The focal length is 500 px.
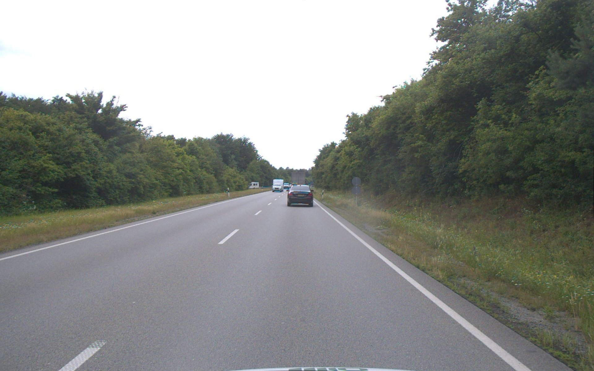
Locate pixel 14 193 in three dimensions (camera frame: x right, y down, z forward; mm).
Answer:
(-15607, 551, 27154)

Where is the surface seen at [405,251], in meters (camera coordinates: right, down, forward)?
(2.40, 1.53, 11.61)

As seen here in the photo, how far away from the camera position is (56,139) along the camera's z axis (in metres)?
34.9

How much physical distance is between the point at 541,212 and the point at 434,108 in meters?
8.90

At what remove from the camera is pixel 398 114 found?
33156 mm

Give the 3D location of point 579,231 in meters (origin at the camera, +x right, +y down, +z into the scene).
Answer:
(6.62, 1.10, 11.90)

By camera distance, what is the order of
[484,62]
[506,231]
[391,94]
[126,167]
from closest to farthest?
[506,231] → [484,62] → [391,94] → [126,167]

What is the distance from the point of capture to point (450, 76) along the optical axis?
69.8 ft

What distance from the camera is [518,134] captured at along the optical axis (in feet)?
53.0

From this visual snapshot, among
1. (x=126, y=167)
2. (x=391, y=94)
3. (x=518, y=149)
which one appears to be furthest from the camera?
(x=126, y=167)

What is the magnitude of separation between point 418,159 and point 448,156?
531 centimetres

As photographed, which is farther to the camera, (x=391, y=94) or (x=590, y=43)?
(x=391, y=94)

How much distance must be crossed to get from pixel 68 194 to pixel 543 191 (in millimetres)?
32559

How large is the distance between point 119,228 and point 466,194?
14.6 meters

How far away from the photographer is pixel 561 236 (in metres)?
12.3

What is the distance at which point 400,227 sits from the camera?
17839 millimetres

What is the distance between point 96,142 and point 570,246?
43.3m

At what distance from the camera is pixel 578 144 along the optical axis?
1293 cm

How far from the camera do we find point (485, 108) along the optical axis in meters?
21.7

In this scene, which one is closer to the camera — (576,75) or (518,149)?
(576,75)

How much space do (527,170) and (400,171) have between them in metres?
20.3

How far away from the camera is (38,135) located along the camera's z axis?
120 feet

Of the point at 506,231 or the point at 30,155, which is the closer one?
the point at 506,231
